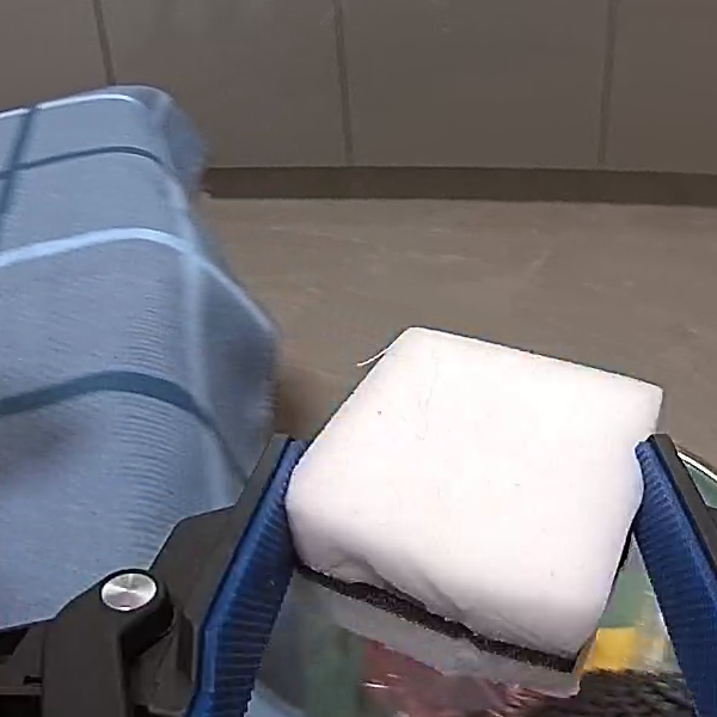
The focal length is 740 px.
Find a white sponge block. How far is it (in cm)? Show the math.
Position in the image: (472, 478)
Edge pixels: (313, 441), (628, 527)
Apparent size = √((628 - 313)² + (527 - 441)²) = 327 px
Actual size ≈ 5.0 cm
Distance = focal length × actual size / apparent size = 740 × 5.0 / 327 = 11.3 cm
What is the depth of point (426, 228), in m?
1.227
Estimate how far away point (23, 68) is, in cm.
113.8
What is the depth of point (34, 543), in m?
0.173
